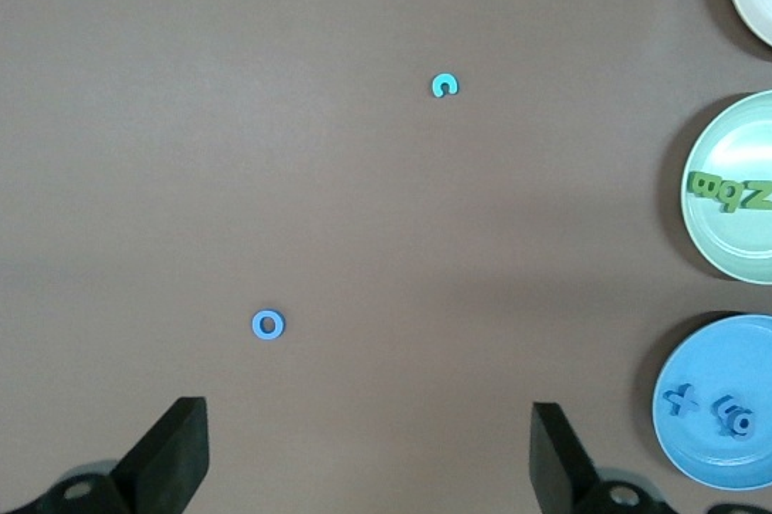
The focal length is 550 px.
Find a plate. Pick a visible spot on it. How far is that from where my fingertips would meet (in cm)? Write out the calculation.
Where the fingertips would meet: at (370, 428), depth ≈ 16.4 cm
Plate: at (761, 378), depth ≈ 59.6 cm
Ahead = object depth − fingertip depth = 59.6 − 16.4 = 43.2 cm
Right of the fingertips ≈ 40.0 cm
Down from the fingertips ≈ 11.0 cm
Total distance = √(ahead² + right² + down²) = √(43.2² + 40.0² + 11.0²) = 59.9 cm
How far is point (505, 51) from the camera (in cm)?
55.6
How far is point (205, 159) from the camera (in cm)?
56.8
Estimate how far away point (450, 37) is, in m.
0.554
